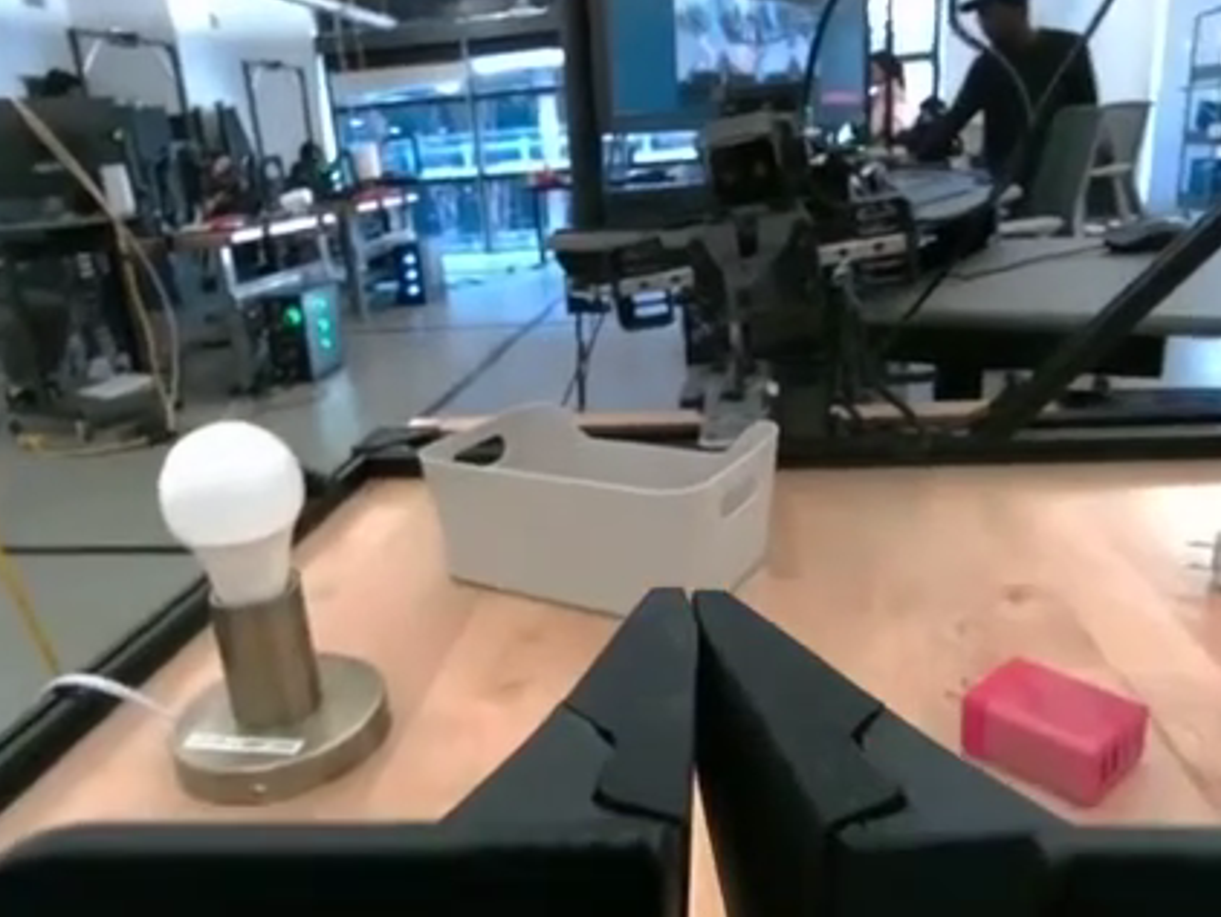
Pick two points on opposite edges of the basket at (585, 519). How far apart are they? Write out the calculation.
True size ≈ 20.4 cm
Opposite edges: (434, 498), (769, 525)
Size in pixels = sqrt((769 - 434)^2 + (525 - 498)^2) = 336 px
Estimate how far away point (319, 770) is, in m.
0.407
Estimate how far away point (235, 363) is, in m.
4.373
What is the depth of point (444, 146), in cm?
500.7
